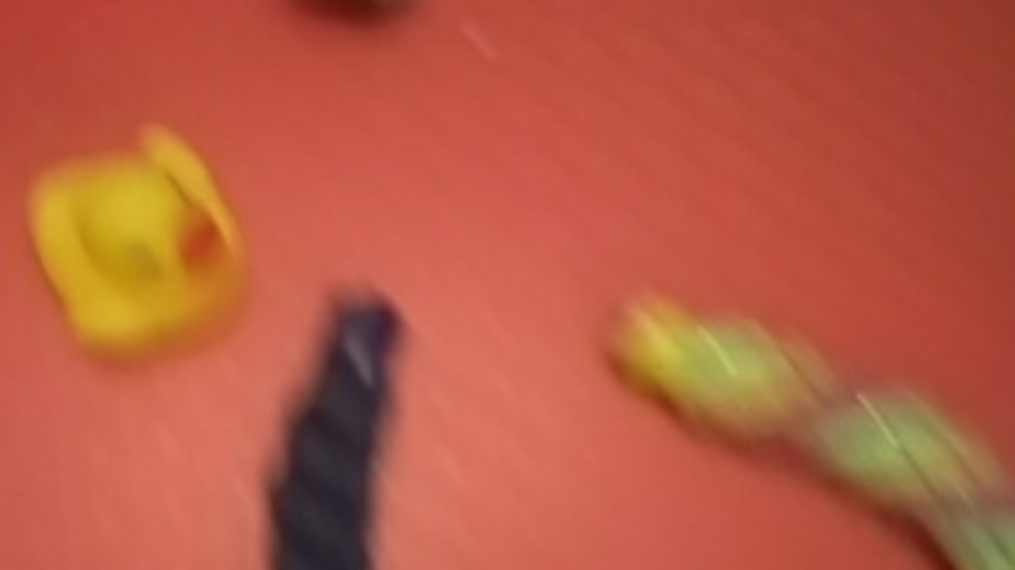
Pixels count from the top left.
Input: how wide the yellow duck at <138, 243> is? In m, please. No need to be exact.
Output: 0.03 metres or so.
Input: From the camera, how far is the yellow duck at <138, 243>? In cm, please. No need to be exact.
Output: About 19 centimetres.
